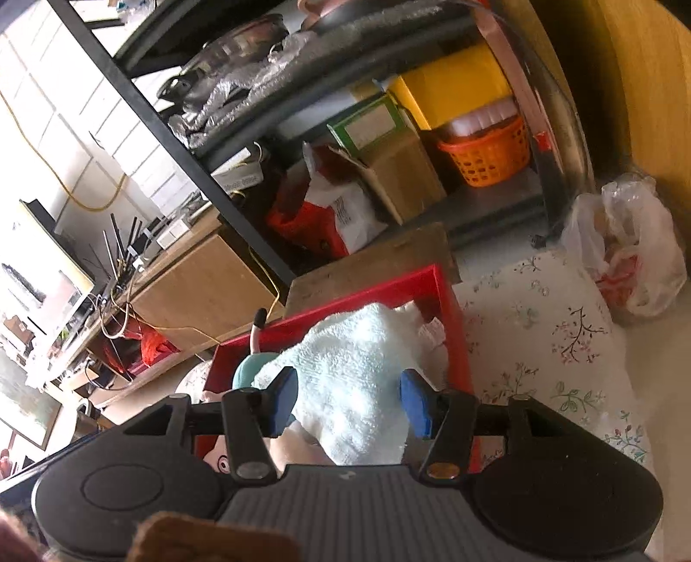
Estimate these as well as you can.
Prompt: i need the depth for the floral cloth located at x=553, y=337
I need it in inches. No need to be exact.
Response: 9 inches

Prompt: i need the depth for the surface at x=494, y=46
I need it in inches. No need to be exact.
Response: 12 inches

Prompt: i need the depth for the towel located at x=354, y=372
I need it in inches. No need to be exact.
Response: 7 inches

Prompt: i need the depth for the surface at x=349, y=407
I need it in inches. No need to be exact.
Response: 7 inches

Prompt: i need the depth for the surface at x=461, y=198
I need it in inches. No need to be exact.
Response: 25 inches

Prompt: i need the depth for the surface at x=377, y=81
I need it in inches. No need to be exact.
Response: 25 inches

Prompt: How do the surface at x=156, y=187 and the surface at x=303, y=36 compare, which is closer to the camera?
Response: the surface at x=303, y=36

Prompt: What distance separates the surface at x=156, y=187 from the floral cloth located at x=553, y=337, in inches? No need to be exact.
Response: 41 inches

